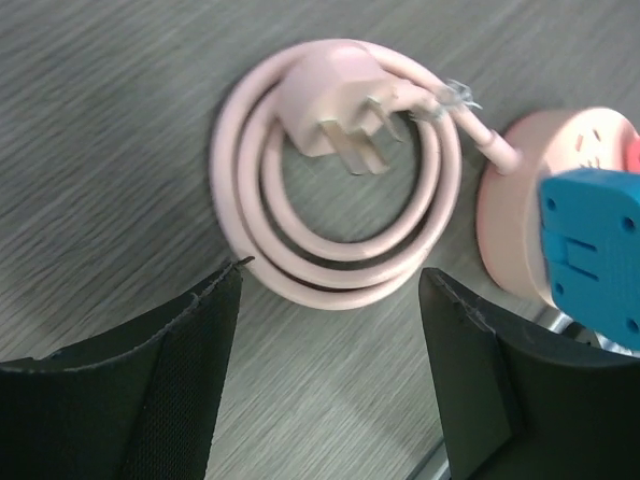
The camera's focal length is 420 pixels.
How much does the wrist need to advance for the fingertips to be even with the blue plug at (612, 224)? (Unit: millimeters) Tell me briefly. -> Around 15 millimeters to go.
Give me the side offset to the blue plug, measured from the fingertips. (Unit: millimeters) Tell me briefly. -> About 102 millimeters to the right.
